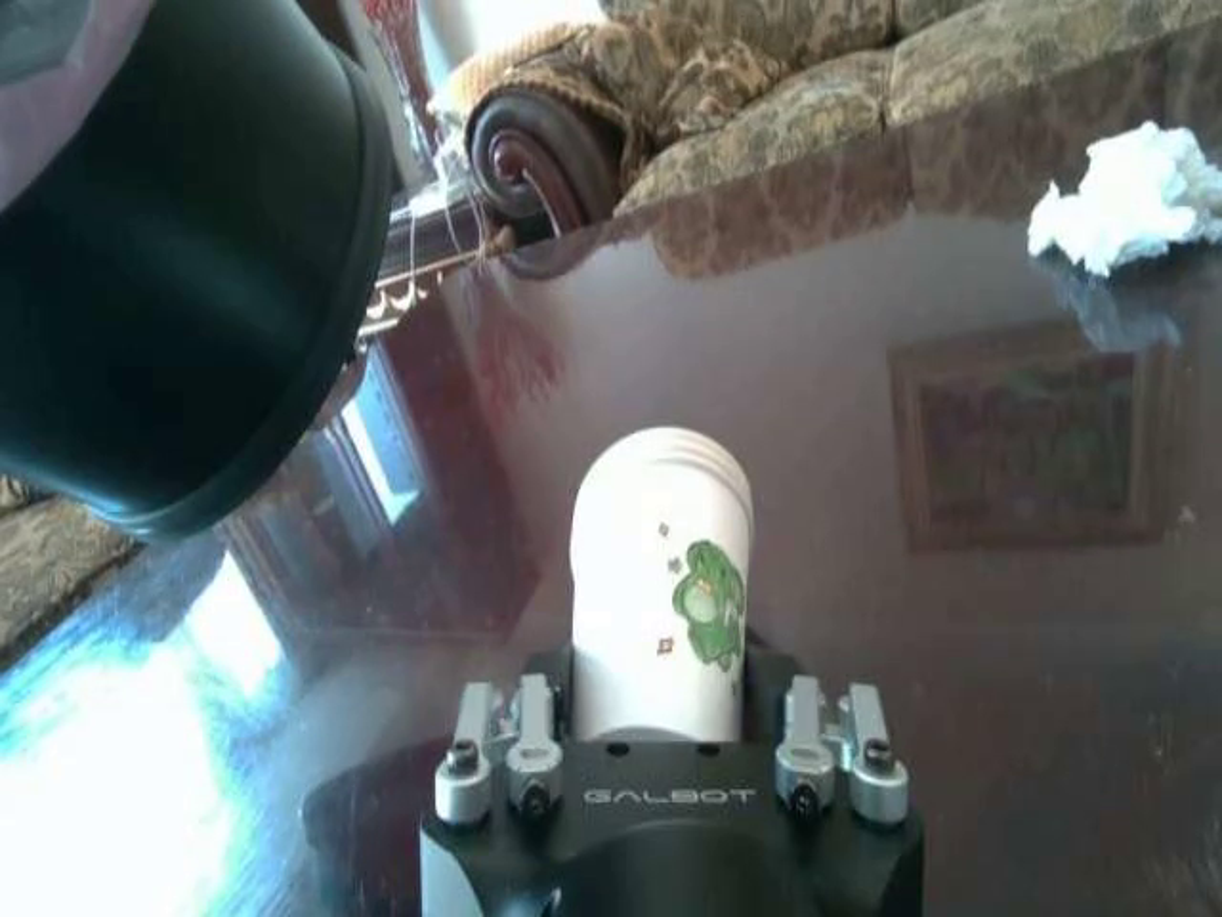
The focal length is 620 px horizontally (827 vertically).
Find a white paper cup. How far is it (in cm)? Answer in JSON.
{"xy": [655, 575], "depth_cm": 20.6}
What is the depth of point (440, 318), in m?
0.911
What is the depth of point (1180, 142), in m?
0.368
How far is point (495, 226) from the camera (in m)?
1.541
